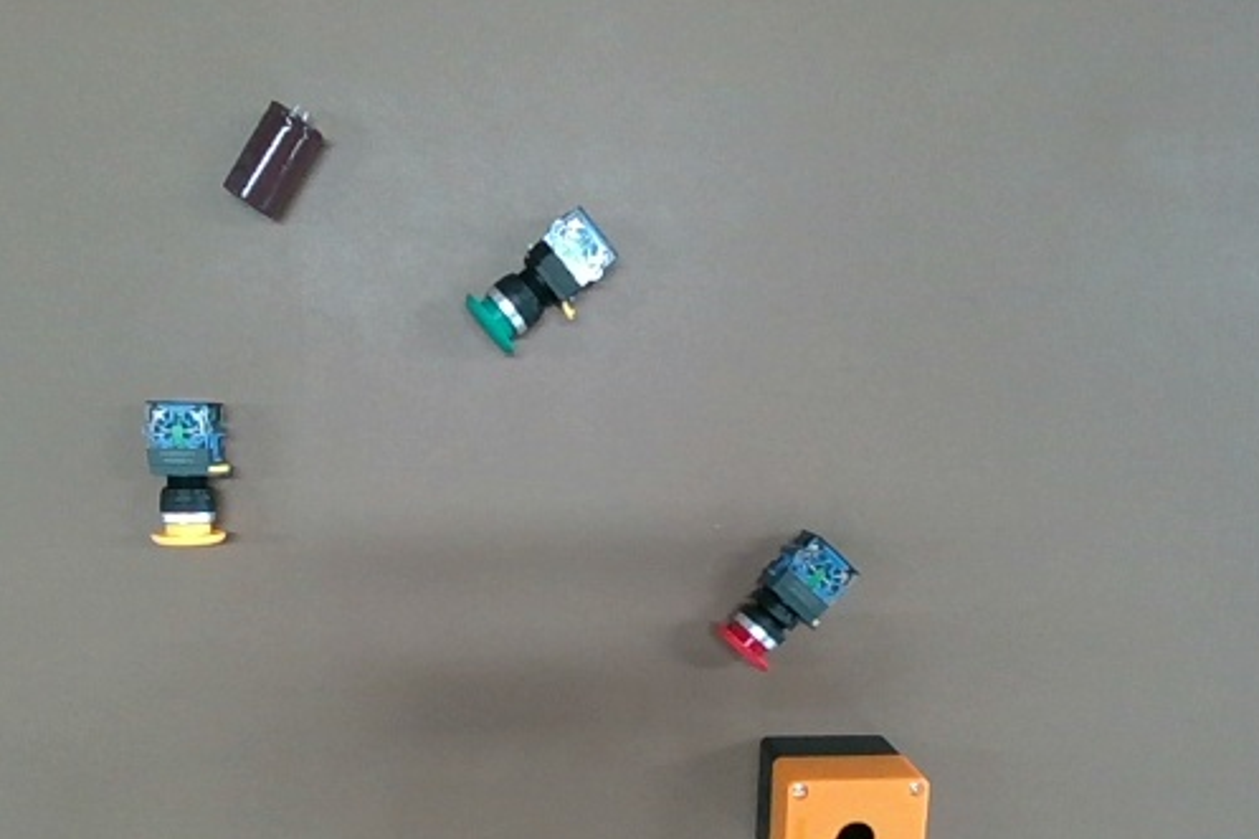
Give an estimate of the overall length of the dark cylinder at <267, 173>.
around 2.1 in

